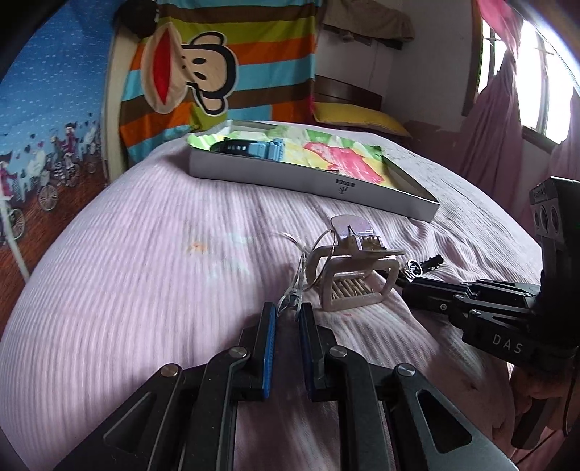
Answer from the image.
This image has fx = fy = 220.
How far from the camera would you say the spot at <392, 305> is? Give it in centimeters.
13.6 centimetres
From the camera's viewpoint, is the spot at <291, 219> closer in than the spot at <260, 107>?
Yes
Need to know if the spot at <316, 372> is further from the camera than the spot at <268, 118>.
No
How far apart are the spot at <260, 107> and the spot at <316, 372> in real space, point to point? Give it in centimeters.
156.1 centimetres
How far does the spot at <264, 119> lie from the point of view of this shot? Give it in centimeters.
128.0 centimetres
